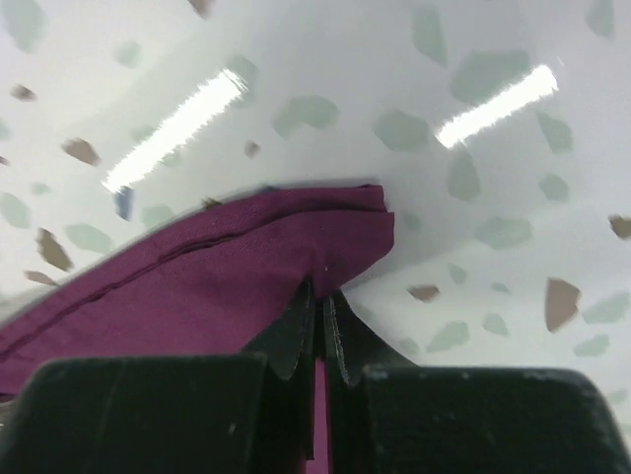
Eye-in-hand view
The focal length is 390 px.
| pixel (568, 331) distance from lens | 151 mm |
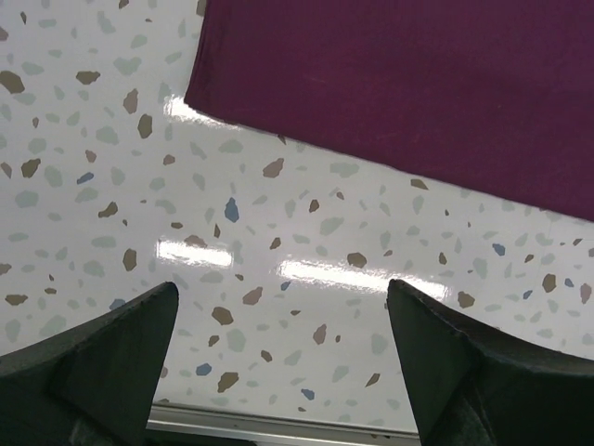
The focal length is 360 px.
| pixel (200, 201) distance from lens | 322 mm |
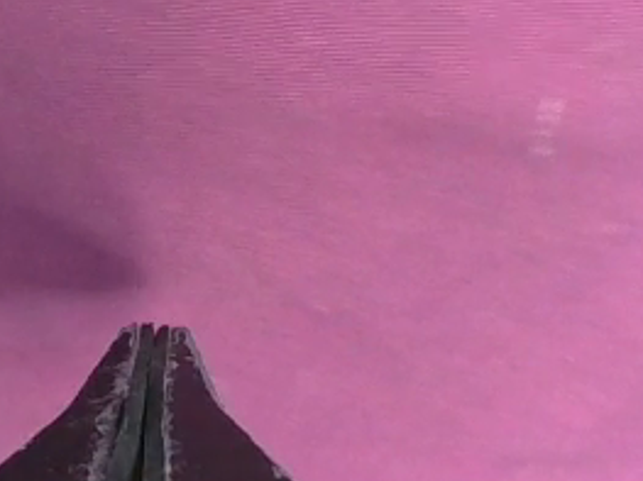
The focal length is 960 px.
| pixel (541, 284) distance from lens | 186 mm |
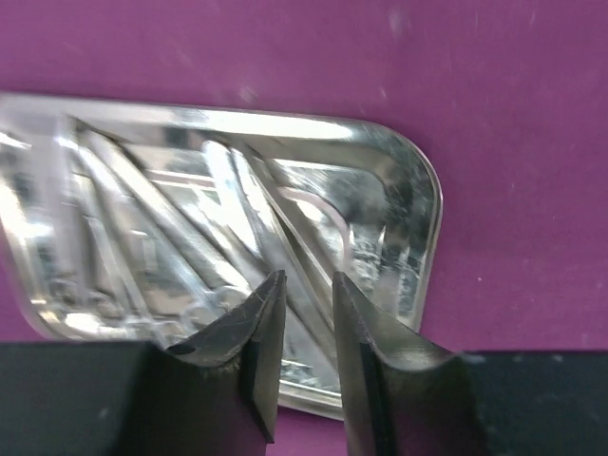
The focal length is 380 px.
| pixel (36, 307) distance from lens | 255 mm |
